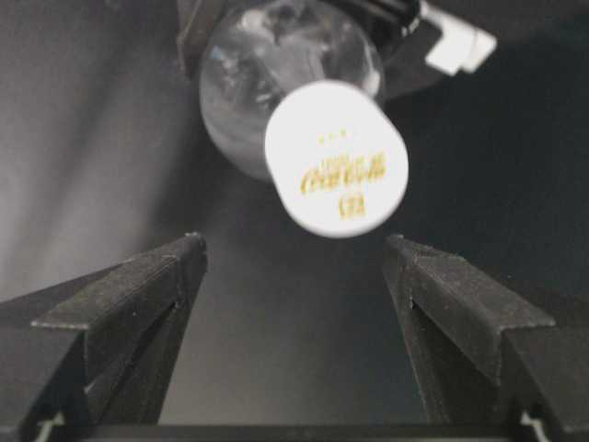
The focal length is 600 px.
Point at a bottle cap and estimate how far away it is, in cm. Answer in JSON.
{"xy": [336, 159], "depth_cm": 14.4}
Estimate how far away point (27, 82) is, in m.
0.31
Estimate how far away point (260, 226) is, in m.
0.36
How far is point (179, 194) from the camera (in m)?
0.35
